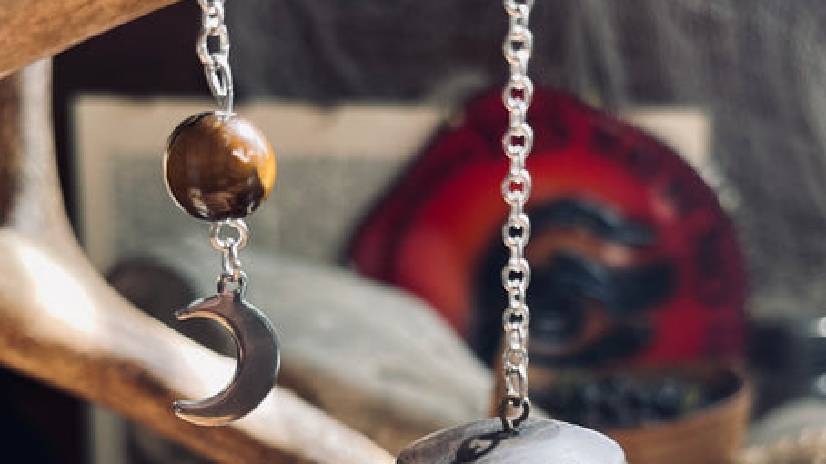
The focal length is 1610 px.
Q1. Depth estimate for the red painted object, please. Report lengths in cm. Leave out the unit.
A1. 32.7

